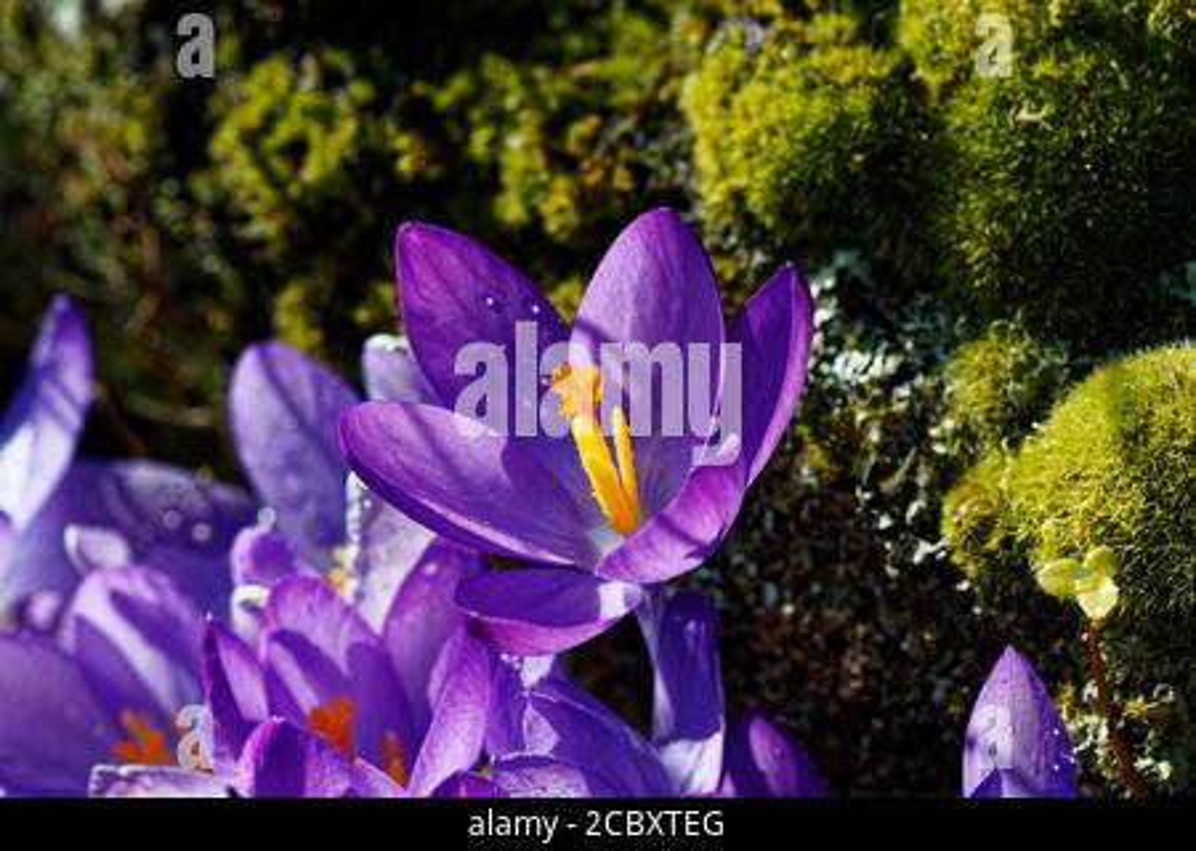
The distance between the camera and the flower center seen at (596, 448) comes out to 33.0 centimetres.
In the depth comparison of the spot at pixel (120, 200) and the open crocus bloom seen at (601, 450), the closer one is the open crocus bloom seen at (601, 450).
The open crocus bloom seen at (601, 450) and the spot at pixel (373, 639) are 4.8 centimetres apart.
The z-distance from the camera to the crocus petal seen at (652, 317) is 33.6 centimetres.
The actual distance between the flower center seen at (596, 448) and the crocus petal seen at (652, 317) is close to 1.9 centimetres.
As the crow flies, the spot at pixel (328, 136) to the spot at pixel (120, 200) is 5.9 centimetres.
The depth of the spot at pixel (328, 136) is 41.3 centimetres.
